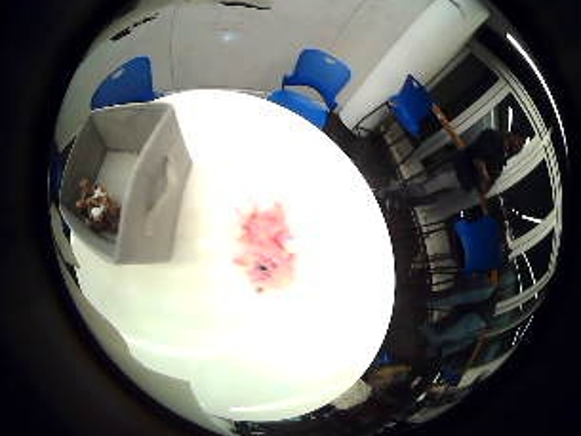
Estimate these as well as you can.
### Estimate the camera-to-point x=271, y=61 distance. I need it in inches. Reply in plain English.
Point x=271, y=61 appears at a camera distance of 33.5 in.

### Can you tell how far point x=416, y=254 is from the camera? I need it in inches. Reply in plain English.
From the lens, point x=416, y=254 is about 60.3 in away.

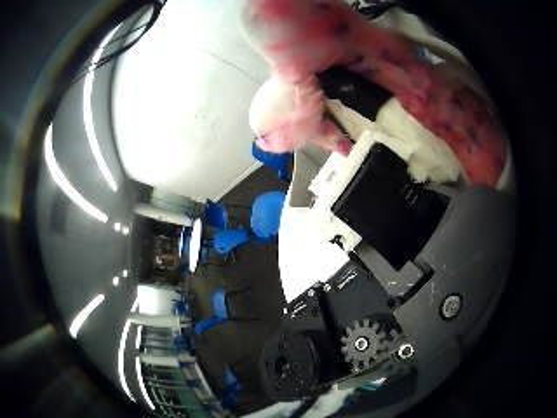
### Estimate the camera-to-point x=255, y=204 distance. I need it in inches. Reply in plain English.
Point x=255, y=204 appears at a camera distance of 54.9 in.

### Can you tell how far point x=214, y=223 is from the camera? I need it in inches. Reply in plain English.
From the lens, point x=214, y=223 is about 67.9 in away.

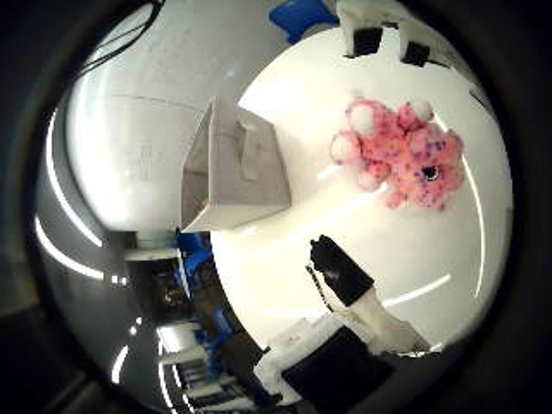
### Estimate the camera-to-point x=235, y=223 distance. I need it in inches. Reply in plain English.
Point x=235, y=223 appears at a camera distance of 13.0 in.

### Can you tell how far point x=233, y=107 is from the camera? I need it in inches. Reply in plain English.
From the lens, point x=233, y=107 is about 8.5 in away.

